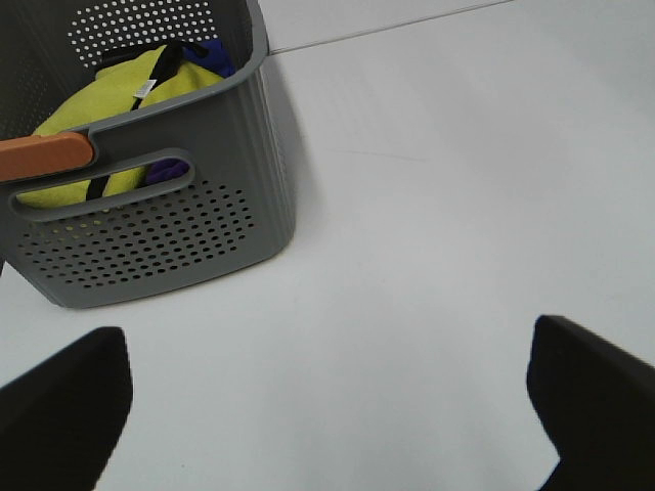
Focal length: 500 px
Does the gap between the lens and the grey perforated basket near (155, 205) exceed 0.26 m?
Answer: Yes
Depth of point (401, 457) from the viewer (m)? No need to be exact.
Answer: It's roughly 0.33 m from the lens.
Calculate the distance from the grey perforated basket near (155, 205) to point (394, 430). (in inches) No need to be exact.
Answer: It's about 9 in.
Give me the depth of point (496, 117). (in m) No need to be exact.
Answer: Point (496, 117) sits about 0.53 m away.
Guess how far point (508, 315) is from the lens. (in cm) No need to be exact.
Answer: Maybe 38 cm.
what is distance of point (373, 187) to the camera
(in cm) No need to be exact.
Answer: Roughly 49 cm from the viewpoint.
